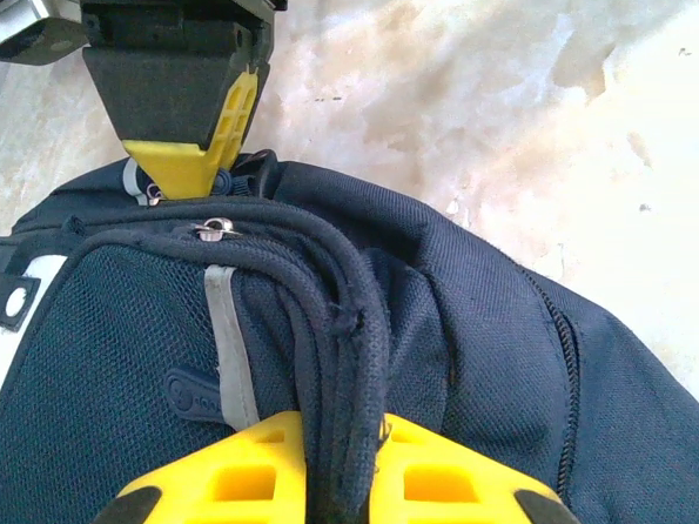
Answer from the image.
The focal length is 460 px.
distance the surface at column 348, row 388 to the surface at column 454, row 89:
23.6 cm
closer one (the surface at column 454, row 89, the surface at column 444, row 384):
the surface at column 444, row 384
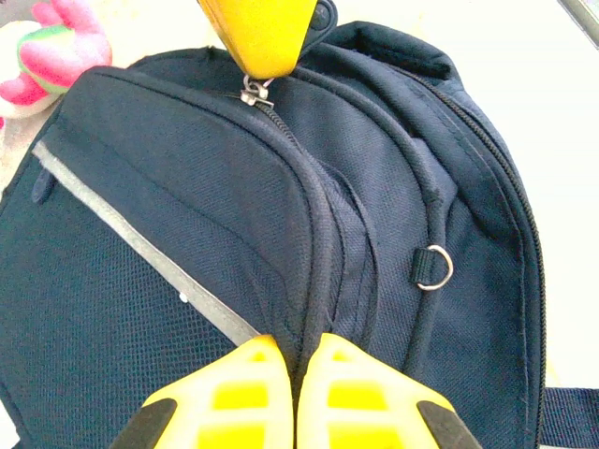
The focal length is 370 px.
distance the surface at column 359, row 300 to the surface at column 506, row 27:
21.0 cm
closer one (the surface at column 359, row 300, the surface at column 522, row 139):
the surface at column 359, row 300
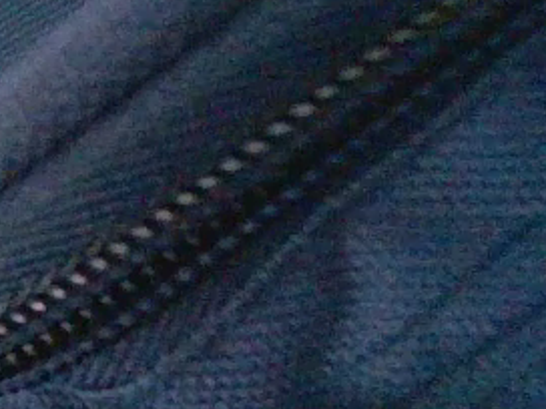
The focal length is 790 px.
distance the surface at column 306, row 345 to the surface at column 346, row 195:
1.2 cm
